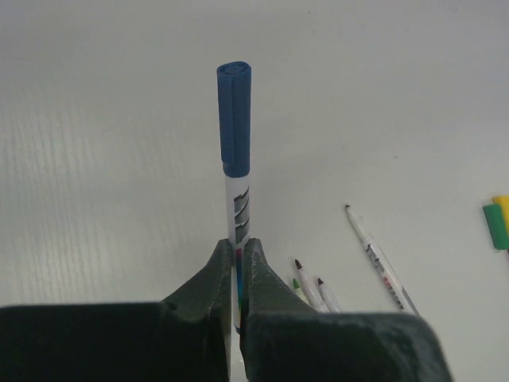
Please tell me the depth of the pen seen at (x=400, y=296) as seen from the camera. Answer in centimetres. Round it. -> Roughly 24 centimetres.
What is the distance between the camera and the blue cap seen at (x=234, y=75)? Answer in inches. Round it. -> Roughly 4 inches.
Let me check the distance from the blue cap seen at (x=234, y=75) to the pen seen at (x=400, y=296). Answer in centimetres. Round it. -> Roughly 21 centimetres.
